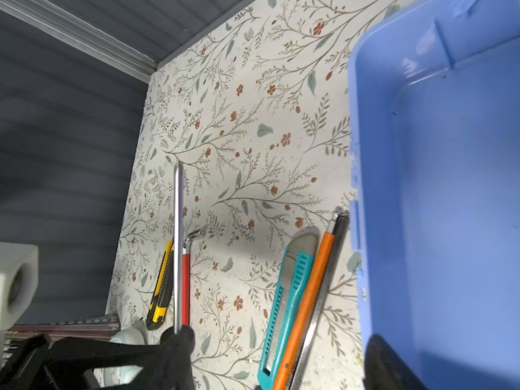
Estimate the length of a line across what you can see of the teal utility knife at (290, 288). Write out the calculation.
True span ≈ 15.8 cm
Edge pixels: (263, 389), (306, 233)
Apparent span = √((306 - 263)² + (389 - 233)²) = 162 px
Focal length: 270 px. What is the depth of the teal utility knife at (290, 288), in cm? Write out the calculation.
Depth = focal length × true span / apparent span = 270 × 15.8 / 162 = 26.3 cm
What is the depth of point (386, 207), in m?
0.204
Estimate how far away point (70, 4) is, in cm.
57.9
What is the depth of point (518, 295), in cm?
17.1
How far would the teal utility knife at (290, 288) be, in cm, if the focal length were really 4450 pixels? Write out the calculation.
Depth = focal length × true span / apparent span = 4450 × 15.8 / 162 = 434.0 cm
